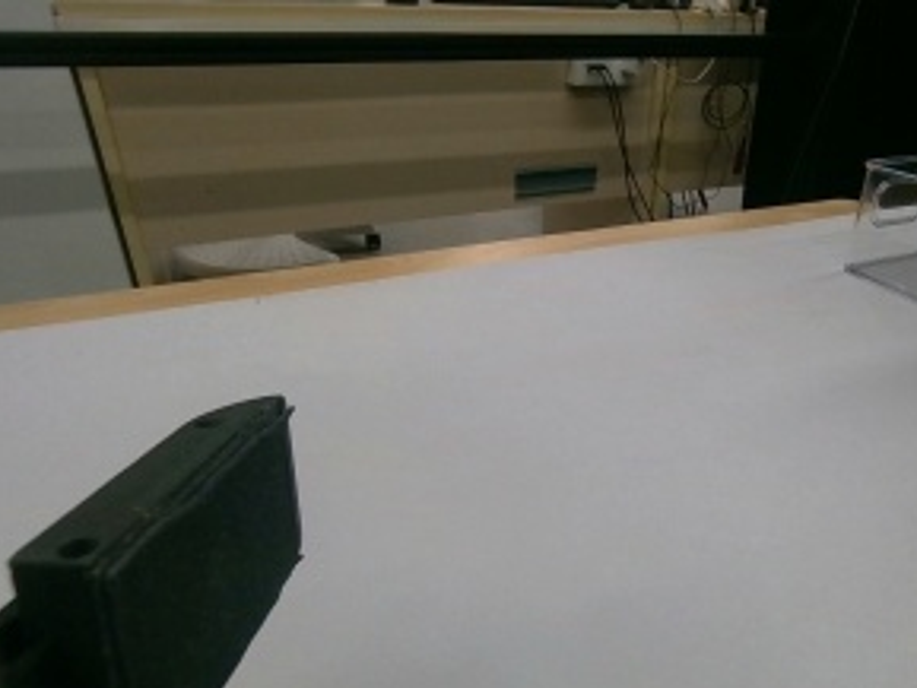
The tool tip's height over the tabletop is ten centimetres.
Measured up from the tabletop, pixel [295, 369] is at zero centimetres.
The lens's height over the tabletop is seventeen centimetres.
